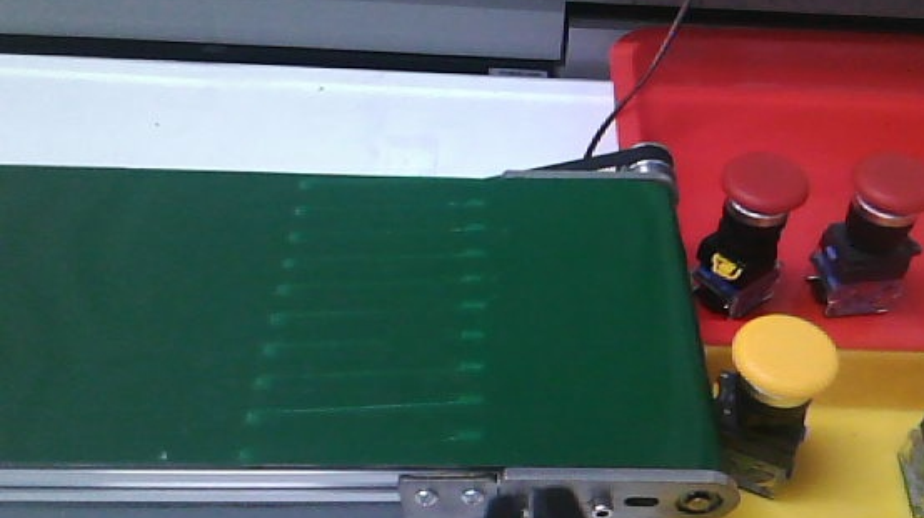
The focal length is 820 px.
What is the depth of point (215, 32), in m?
0.531
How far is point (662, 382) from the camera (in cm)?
29.6
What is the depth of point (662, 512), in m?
0.284
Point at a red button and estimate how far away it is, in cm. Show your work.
Location: (764, 184)
Edges: (723, 183), (808, 183)
Size in the image = 808 - 723 = 85 px
True size ~ 3.6 cm
Distance from the camera = focal length * true size / size in the image = 820 * 3.6 / 85 = 34.7 cm
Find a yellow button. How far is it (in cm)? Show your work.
Location: (784, 355)
Edges: (755, 320), (816, 393)
Size in the image = sqrt((816 - 755)**2 + (393 - 320)**2) = 95 px
True size ~ 3.5 cm
Distance from the camera = focal length * true size / size in the image = 820 * 3.5 / 95 = 30.2 cm
